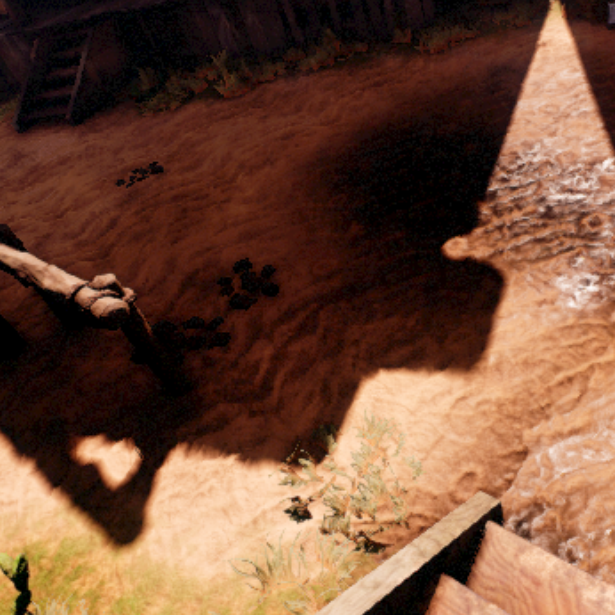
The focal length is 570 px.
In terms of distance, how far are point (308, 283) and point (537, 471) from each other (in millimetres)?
2290

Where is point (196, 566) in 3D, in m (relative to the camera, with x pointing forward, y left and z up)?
(2.77, 0.51, -1.25)

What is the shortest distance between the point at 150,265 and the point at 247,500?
282 centimetres

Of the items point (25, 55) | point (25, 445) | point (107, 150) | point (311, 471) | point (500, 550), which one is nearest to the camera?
point (500, 550)

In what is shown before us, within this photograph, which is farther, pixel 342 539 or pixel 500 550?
pixel 342 539

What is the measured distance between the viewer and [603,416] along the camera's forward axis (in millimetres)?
2578

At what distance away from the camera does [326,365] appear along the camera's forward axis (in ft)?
11.6

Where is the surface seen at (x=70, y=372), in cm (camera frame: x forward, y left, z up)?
(439, 165, -49)

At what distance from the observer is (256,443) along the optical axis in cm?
326

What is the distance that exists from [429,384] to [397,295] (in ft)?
2.86

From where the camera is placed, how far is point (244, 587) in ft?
8.48

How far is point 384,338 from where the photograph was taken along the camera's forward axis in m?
3.54

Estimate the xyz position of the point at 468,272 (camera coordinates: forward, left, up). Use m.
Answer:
(3.77, -1.11, 0.23)

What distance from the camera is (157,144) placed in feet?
25.0

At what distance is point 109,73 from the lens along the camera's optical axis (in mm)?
9757

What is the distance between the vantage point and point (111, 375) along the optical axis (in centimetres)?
418

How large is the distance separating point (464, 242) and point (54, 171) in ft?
19.5

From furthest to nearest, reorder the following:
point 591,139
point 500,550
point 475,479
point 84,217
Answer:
1. point 84,217
2. point 591,139
3. point 475,479
4. point 500,550

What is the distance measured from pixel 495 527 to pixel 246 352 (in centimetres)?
215

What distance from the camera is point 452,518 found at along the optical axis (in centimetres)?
218

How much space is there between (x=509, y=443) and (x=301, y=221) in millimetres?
2935

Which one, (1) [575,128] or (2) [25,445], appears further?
(1) [575,128]

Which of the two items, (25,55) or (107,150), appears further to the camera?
(25,55)
